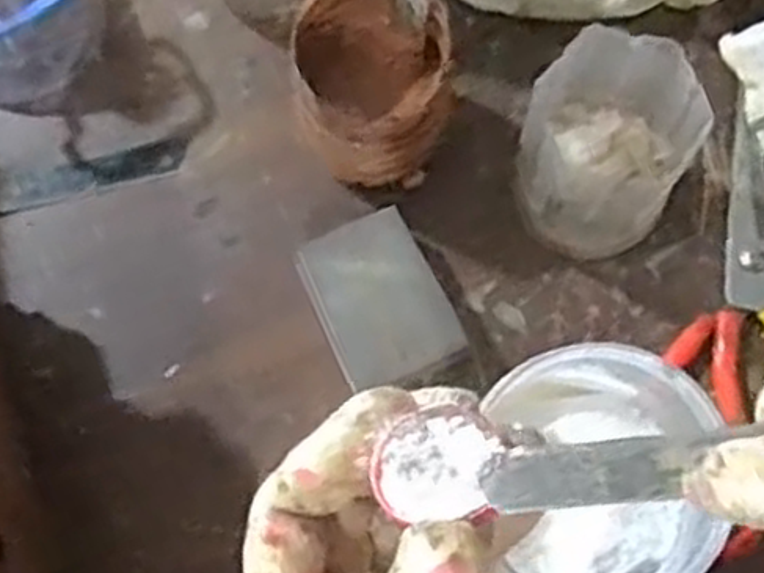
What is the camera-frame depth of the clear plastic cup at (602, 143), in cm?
46.3
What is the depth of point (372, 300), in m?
0.46
